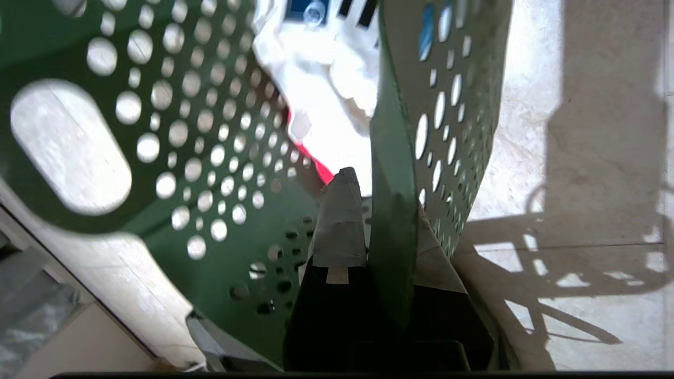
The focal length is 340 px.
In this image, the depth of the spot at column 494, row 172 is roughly 49.4 cm.
